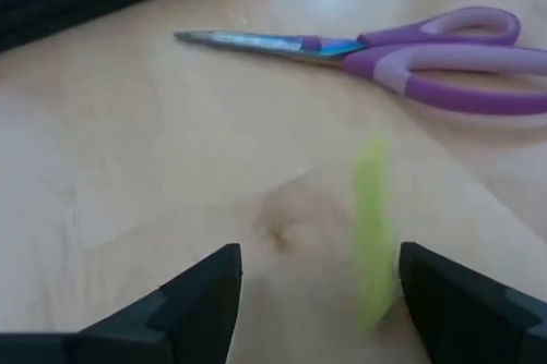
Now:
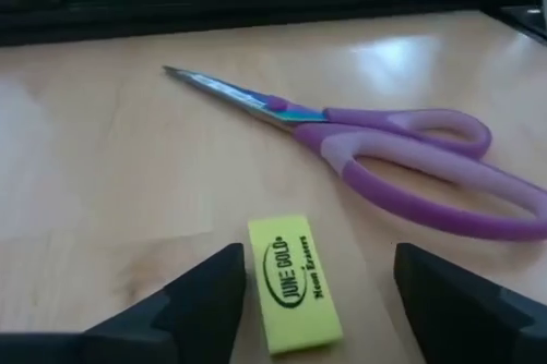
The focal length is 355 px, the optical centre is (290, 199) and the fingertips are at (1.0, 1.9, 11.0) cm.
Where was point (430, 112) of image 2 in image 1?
[456, 14]
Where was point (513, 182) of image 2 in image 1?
out of view
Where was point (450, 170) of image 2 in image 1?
[494, 62]
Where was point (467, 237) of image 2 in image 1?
[527, 115]
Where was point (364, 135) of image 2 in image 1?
[409, 51]
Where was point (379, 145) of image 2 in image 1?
[427, 56]
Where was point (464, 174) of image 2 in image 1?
[507, 63]
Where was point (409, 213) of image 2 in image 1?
[478, 109]
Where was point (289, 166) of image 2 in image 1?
[347, 96]
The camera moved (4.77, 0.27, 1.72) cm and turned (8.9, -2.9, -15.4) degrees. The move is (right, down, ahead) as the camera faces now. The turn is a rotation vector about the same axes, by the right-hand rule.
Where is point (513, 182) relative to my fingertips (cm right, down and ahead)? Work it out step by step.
Match in image 1: out of view, so can't triangulate
Depth by eye ≈ 12.4 cm
Right of the camera = (x − centre x) × depth / focal length = (513 − 290) × 12.4 / 355 = 7.8 cm
Down from the camera = (y − centre y) × depth / focal length = (182 − 199) × 12.4 / 355 = -0.6 cm
From the fingertips = (right, down, depth) − fingertips = (7.8, -0.6, 12.4) − (1.0, 1.9, 11.0) = (6.8, -2.5, 1.4) cm
Would closing now pinch that exact spot? no
